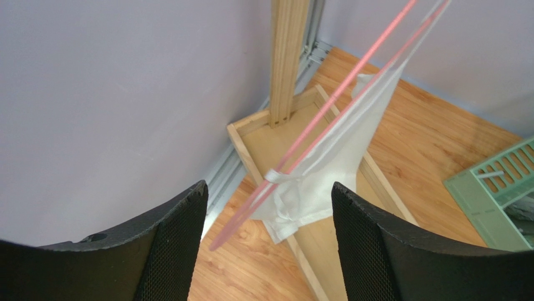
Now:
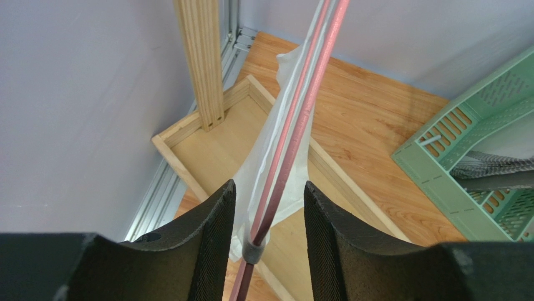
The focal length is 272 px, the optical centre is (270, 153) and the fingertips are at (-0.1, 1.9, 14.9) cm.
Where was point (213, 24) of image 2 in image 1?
[298, 38]
